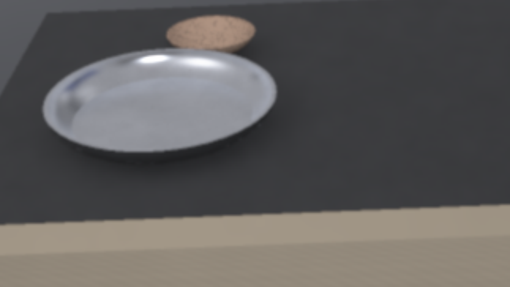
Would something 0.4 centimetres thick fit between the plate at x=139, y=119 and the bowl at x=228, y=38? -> Yes.
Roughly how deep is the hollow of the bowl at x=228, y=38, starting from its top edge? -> About 2.7 centimetres.
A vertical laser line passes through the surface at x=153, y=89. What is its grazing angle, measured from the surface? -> About 90°.
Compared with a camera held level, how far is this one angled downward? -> About 29°.
